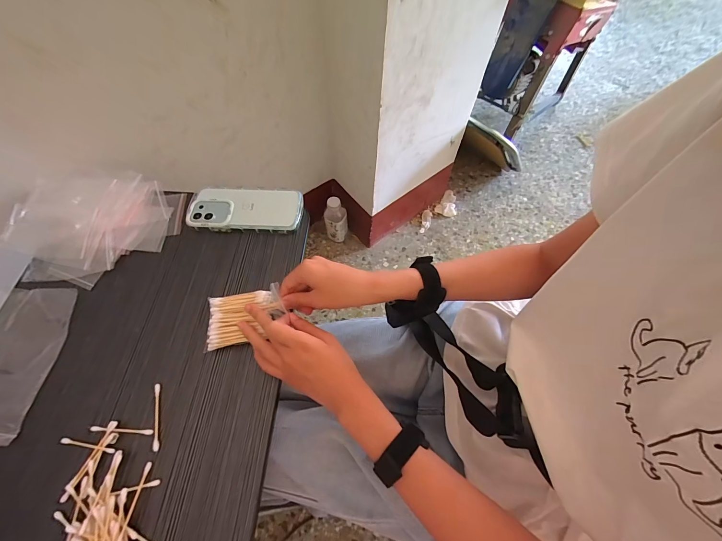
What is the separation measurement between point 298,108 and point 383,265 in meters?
0.511

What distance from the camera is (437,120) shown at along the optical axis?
2.491ft

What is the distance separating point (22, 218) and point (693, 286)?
74.4 cm

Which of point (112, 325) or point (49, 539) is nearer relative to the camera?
point (49, 539)

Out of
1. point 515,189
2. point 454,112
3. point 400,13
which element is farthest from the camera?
point 515,189

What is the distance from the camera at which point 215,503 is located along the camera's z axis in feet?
1.045

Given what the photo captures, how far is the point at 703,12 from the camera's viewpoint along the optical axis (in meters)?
1.670

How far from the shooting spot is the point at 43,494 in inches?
12.49

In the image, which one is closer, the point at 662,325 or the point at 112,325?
the point at 662,325

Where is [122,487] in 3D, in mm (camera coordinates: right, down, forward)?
(-247, 225, 319)

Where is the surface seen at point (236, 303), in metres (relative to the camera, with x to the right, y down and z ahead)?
(-0.160, 0.043, 0.393)

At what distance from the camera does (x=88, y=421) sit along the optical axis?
1.139 ft

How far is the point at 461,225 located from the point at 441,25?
62.3 cm

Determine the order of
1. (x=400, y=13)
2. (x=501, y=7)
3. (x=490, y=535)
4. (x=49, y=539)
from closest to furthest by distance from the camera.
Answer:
(x=490, y=535) → (x=49, y=539) → (x=400, y=13) → (x=501, y=7)

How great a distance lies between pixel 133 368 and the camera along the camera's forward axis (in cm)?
37.7

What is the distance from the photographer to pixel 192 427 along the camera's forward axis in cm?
34.8

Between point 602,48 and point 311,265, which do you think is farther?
point 602,48

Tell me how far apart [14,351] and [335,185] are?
2.485ft

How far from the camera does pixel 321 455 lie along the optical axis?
0.376m

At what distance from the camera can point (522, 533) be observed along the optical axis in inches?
10.14

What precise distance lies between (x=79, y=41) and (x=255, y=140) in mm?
307

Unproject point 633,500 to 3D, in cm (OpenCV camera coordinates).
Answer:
(20.9, 17.7, 23.6)
